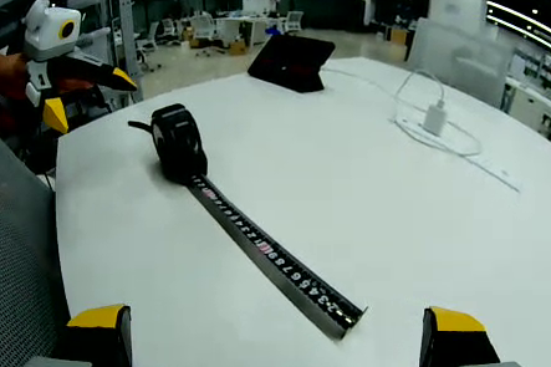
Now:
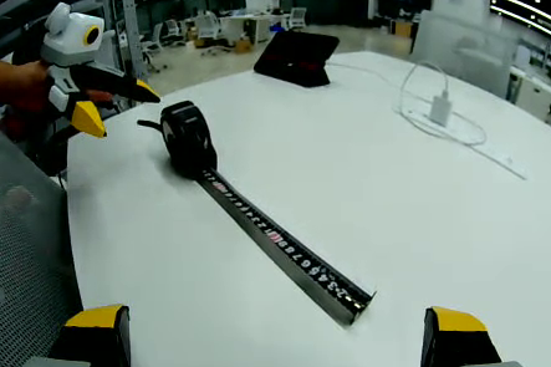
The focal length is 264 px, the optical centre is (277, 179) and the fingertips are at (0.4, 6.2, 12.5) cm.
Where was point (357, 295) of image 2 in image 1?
[348, 310]
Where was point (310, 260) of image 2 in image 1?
[300, 273]
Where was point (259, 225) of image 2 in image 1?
[248, 235]
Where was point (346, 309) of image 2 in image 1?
[337, 323]
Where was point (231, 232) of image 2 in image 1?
[221, 240]
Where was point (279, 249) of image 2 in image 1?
[269, 261]
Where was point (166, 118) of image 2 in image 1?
[156, 121]
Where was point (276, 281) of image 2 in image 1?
[266, 291]
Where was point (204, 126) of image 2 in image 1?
[195, 130]
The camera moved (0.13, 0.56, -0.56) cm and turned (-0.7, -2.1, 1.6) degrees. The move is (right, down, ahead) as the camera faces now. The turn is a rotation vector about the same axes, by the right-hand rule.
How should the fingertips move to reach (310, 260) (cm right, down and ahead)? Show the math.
Same point in image 1: (300, 273)
Lens distortion: small
Corrected for the turn = (300, 273) rotated by (0.7, 2.1, -1.6) degrees = (312, 269)
Disparity in y = 269 - 260 = 9 px, too small to triangulate
Depth by eye: about 20.8 cm
Right of the camera: about 2.7 cm
Down from the camera: about 6.7 cm
From the fingertips = (right, down, depth) - fingertips = (2.7, 6.7, 20.8) - (0.4, 6.2, 12.5) = (2.3, 0.5, 8.3) cm
Between the fingers? no
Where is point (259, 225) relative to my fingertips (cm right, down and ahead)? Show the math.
Same point in image 1: (248, 235)
Lens distortion: small
Corrected for the turn = (248, 235) rotated by (0.7, 2.1, -1.6) degrees = (259, 232)
Disparity in y = 232 - 225 = 7 px, too small to triangulate
Depth by eye: about 24.2 cm
Right of the camera = (x - centre x) * depth / focal length = (259 - 277) * 24.2 / 264 = -1.6 cm
Down from the camera = (y - centre y) * depth / focal length = (225 - 179) * 24.2 / 264 = 4.2 cm
From the fingertips = (right, down, depth) - fingertips = (-1.6, 4.2, 24.2) - (0.4, 6.2, 12.5) = (-2.0, -2.0, 11.7) cm
Between the fingers? no
